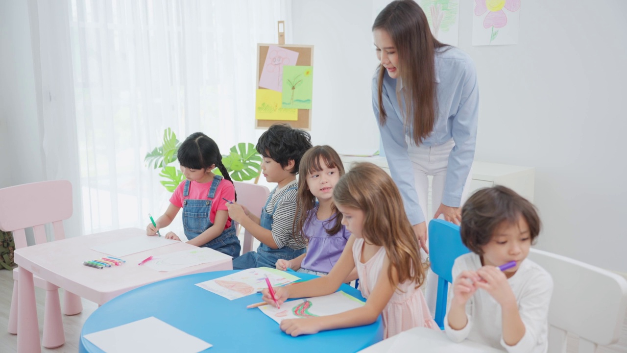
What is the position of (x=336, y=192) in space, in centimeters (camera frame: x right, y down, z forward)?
(6, 4, 134)

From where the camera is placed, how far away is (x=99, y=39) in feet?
11.4

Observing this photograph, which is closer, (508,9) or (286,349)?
(286,349)

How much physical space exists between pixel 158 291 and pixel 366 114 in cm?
320

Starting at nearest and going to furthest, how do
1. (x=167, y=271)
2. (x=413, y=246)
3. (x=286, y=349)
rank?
(x=286, y=349) → (x=413, y=246) → (x=167, y=271)

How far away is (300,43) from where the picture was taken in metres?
4.82

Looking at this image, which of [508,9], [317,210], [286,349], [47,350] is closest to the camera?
[286,349]

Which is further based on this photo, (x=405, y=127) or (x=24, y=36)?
(x=24, y=36)

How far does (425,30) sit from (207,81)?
2.75 m

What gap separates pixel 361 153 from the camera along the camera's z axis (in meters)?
4.03

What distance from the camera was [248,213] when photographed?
2.33 m

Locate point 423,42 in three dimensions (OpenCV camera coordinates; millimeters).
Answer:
(349, -424, 1672)

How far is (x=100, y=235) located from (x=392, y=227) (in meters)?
1.23

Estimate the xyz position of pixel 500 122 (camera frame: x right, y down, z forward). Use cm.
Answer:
(121, -35, 342)

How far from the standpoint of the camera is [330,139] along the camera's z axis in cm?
470

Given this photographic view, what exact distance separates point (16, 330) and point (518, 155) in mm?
2967

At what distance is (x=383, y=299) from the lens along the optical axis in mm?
1215

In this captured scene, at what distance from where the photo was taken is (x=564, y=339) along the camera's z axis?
1.11 m

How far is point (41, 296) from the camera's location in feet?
9.70

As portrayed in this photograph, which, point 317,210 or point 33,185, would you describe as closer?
point 317,210

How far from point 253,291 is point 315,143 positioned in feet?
11.3

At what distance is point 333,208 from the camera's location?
1799 millimetres

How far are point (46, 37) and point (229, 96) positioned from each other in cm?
144
